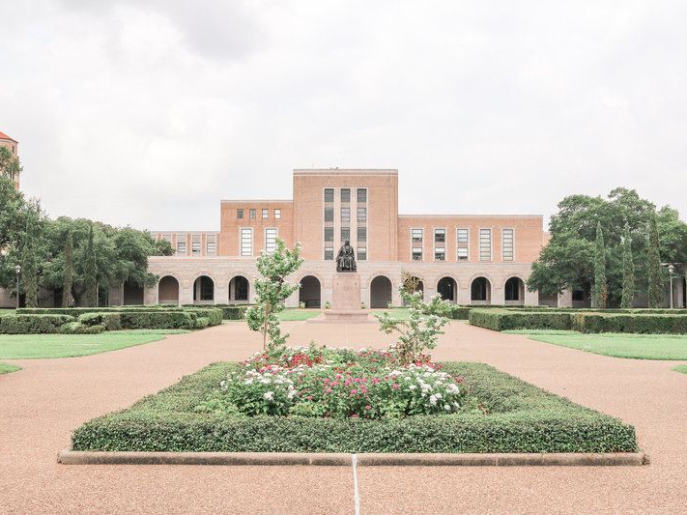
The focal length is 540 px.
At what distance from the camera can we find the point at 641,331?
2042 cm

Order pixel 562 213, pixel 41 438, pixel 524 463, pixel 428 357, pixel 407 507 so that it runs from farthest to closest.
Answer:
1. pixel 562 213
2. pixel 428 357
3. pixel 41 438
4. pixel 524 463
5. pixel 407 507

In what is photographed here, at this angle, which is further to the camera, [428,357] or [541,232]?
[541,232]

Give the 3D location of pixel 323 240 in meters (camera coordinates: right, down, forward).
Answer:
(-2.24, -1.93, 59.98)

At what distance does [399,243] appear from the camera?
6203 cm

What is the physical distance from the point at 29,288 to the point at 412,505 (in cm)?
4139

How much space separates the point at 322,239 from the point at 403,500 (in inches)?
2196

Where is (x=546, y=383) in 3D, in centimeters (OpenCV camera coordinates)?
(367, 227, 969)

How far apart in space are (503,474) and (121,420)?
3.89 m

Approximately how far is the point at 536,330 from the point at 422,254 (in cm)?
4035

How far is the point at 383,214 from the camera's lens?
6003 cm

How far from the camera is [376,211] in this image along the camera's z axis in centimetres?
6014

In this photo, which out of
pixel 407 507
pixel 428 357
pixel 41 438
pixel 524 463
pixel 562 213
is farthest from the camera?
pixel 562 213

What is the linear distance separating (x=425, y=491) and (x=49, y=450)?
3.93m

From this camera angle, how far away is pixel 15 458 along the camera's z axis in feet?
17.8

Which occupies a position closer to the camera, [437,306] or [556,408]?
[556,408]

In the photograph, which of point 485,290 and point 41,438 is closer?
point 41,438

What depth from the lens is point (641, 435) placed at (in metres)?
6.20

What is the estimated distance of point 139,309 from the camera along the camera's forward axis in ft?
90.3

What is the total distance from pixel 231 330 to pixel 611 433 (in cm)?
1891

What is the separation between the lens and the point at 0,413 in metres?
7.46

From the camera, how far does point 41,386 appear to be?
9512 millimetres

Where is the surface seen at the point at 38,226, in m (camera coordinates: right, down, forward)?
(-24.24, -2.45, 43.22)
